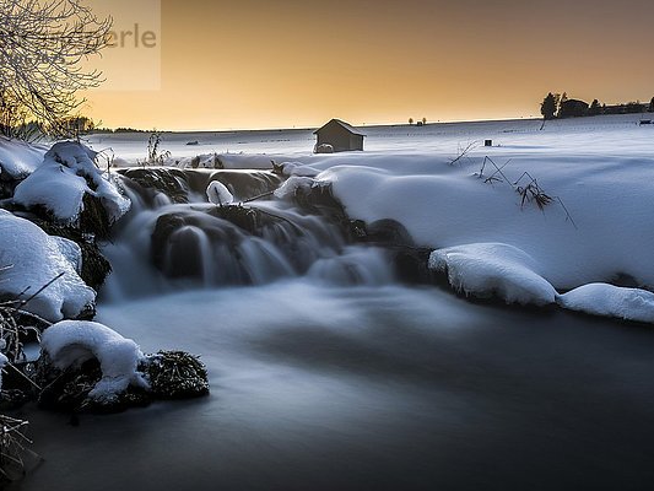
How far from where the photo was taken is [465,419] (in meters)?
4.85

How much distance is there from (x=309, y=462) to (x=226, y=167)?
13.8 m

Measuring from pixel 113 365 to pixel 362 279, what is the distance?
5453mm

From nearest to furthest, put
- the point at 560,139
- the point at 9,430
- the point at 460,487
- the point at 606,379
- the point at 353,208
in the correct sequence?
the point at 9,430 < the point at 460,487 < the point at 606,379 < the point at 353,208 < the point at 560,139

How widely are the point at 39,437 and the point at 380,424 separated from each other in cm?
262

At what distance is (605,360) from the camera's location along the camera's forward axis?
6.23 metres

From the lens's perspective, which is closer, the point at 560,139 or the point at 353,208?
the point at 353,208

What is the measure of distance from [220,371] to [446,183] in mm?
7060

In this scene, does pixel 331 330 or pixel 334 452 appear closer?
pixel 334 452

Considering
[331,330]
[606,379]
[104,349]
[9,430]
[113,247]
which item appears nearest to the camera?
[9,430]

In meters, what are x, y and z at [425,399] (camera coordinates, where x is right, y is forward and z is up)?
(0.92, 5.24, -1.45)

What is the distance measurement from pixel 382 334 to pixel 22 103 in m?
9.22

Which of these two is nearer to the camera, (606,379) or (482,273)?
(606,379)

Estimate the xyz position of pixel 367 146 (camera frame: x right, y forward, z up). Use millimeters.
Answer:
(3466, 47887, 8449)

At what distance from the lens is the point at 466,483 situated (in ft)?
12.7

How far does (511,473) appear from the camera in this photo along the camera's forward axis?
3967 mm

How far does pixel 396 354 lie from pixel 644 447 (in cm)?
272

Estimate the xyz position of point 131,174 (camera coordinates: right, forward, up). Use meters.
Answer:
(-3.98, 11.57, 1.44)

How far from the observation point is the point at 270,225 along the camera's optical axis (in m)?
10.5

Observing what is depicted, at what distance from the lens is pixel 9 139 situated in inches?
421

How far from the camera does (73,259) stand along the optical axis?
691 centimetres

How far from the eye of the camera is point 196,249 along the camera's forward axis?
936 centimetres

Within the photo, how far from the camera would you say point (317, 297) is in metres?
8.78
